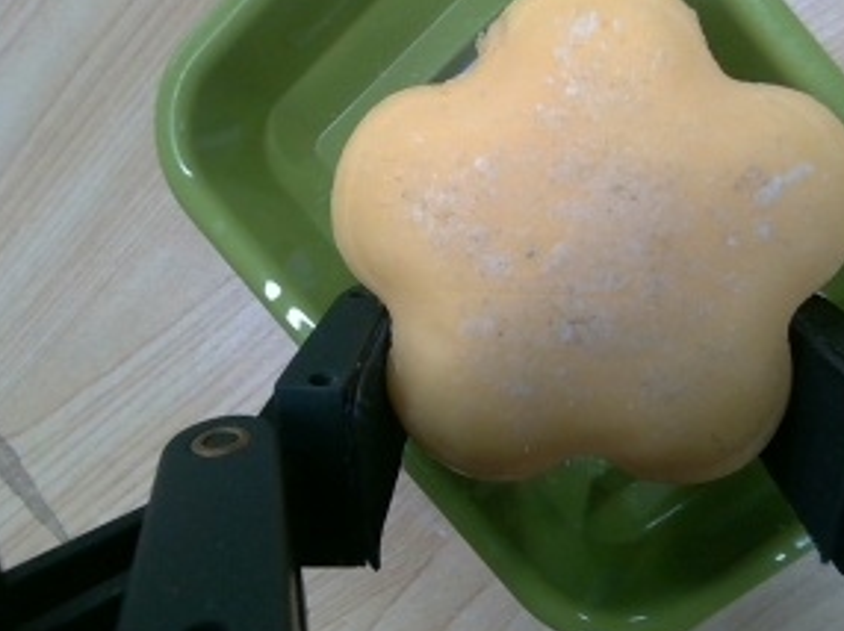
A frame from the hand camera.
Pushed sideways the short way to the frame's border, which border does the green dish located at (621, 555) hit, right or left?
Right.

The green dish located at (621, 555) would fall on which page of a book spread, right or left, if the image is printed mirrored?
Left.

